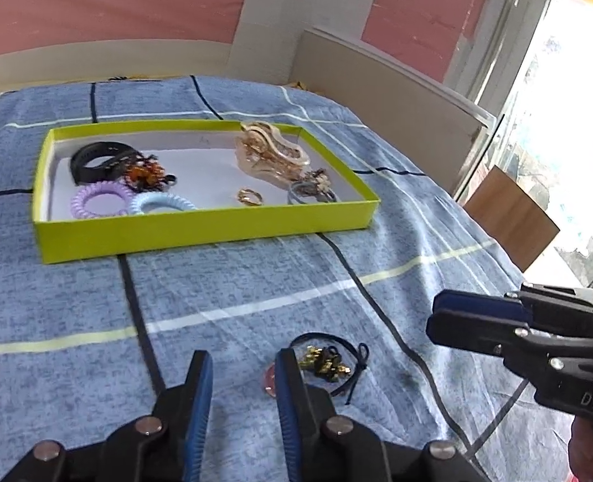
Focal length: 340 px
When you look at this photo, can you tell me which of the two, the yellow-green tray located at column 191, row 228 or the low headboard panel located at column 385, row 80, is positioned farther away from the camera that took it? low headboard panel
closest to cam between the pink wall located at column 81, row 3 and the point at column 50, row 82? pink wall located at column 81, row 3
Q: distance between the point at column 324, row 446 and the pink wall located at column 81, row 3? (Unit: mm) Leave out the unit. 1442
